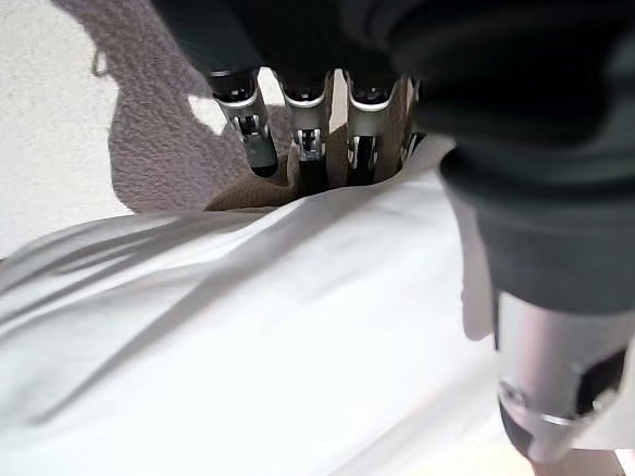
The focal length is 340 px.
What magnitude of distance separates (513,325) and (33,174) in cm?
57.0

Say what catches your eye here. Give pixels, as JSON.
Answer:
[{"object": "cloth", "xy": [238, 341]}]

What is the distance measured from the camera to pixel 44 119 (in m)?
0.418

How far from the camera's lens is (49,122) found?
0.420 metres

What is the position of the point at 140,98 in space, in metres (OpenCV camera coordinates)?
(-0.207, -0.163, 0.418)

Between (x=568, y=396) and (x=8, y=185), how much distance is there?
612 mm

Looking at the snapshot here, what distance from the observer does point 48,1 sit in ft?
1.167

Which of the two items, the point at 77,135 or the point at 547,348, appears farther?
the point at 77,135

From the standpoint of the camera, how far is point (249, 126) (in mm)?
133

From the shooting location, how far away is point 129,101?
419mm

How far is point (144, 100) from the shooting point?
42.0 cm

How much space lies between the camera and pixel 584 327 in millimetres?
69

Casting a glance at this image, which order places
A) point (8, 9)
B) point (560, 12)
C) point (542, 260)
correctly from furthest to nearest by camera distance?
point (8, 9) → point (542, 260) → point (560, 12)

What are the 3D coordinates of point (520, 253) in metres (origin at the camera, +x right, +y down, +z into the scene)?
(0.038, 0.003, 0.064)

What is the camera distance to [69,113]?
0.418 m

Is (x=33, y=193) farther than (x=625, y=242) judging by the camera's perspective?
Yes

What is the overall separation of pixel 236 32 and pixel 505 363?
0.099m
